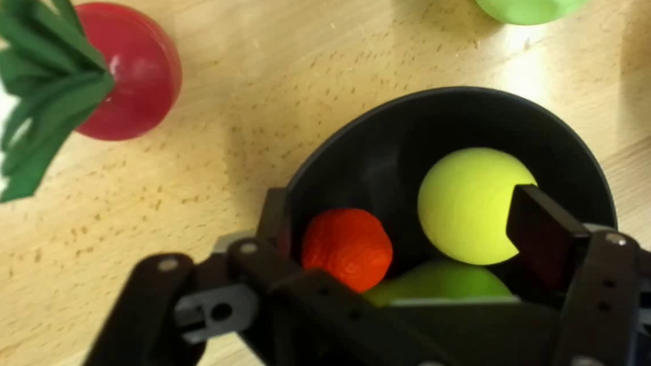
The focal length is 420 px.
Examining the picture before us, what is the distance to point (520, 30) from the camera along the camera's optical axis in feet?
0.772

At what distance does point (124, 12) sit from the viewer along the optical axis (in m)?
0.163

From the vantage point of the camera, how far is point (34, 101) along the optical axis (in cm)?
10.2

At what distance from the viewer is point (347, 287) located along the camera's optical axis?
9.0 cm

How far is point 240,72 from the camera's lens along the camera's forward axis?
8.40 inches

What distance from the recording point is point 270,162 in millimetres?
224

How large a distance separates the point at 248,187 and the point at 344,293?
0.477ft

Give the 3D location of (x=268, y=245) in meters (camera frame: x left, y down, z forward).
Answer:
(0.015, 0.017, 0.115)

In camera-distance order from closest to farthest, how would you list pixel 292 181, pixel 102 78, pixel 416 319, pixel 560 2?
pixel 416 319, pixel 102 78, pixel 292 181, pixel 560 2

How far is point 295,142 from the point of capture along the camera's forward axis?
224 mm

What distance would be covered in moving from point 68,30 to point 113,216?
12.2 centimetres

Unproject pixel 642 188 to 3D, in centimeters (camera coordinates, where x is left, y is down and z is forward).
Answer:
(-20.8, 0.3, 27.0)

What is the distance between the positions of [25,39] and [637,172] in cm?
31.9

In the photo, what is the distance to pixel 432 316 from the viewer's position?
0.291ft

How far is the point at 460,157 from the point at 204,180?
13.0 cm

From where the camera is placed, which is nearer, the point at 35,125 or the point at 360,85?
the point at 35,125

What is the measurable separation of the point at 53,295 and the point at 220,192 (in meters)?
0.097

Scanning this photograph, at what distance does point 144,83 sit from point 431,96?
11.0 cm

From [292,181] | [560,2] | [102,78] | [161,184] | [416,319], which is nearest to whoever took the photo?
[416,319]

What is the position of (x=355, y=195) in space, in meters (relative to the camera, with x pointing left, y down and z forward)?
(-0.016, 0.007, 0.229)

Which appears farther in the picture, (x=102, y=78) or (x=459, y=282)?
(x=459, y=282)

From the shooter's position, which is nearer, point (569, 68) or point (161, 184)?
point (161, 184)

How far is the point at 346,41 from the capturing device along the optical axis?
22.0 centimetres
